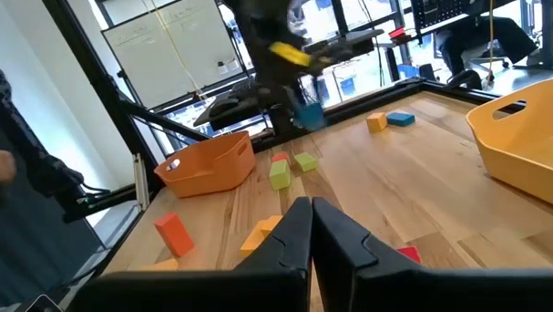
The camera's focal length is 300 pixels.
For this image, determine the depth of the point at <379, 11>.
354.2 cm.

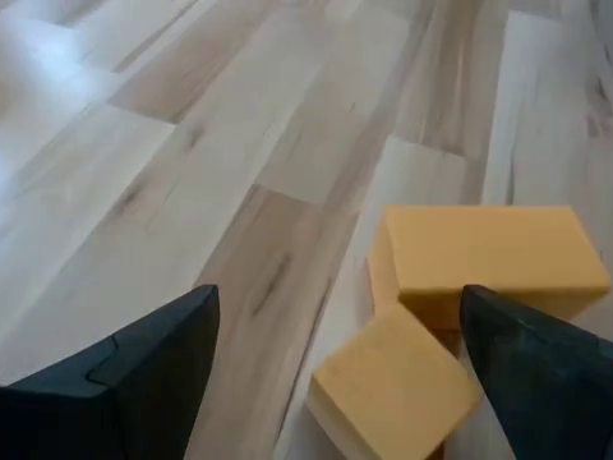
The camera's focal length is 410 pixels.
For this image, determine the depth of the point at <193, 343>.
8.7 cm.

